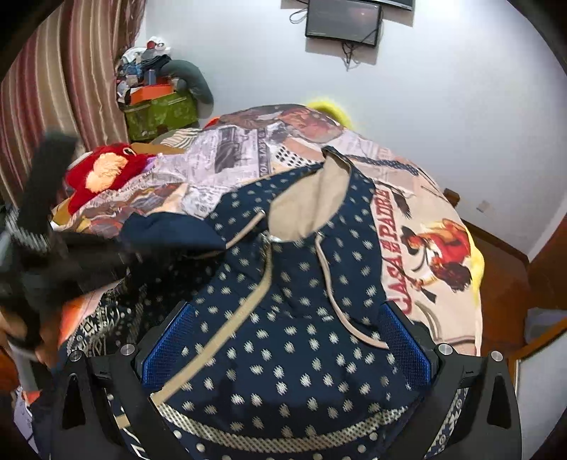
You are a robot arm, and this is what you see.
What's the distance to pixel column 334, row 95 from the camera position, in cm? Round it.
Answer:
107 centimeters
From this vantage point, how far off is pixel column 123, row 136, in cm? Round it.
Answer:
119 centimeters
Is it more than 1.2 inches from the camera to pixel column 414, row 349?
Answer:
yes
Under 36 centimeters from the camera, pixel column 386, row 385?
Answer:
yes
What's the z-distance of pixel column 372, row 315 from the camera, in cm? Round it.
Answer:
21 centimeters
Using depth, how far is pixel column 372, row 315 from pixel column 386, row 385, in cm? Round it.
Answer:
8 centimeters
